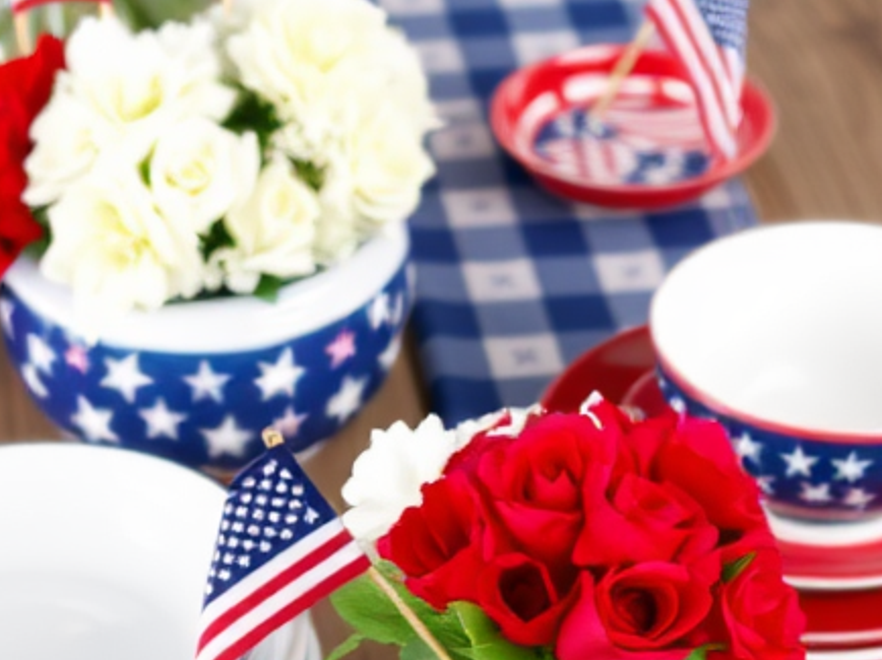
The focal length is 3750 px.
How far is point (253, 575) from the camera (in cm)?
134.9
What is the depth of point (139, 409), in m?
1.60
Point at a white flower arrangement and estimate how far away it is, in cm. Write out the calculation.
Position in the image: (228, 147)
Endpoints: (41, 218), (419, 68)
Size in the image = √((419 - 41)² + (218 - 68)²) = 407 px
True size ≈ 16.7 cm
Distance from the camera = focal length · true size / size in the image = 3750 · 16.7 / 407 = 153.9 cm
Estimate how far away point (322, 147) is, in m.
1.55
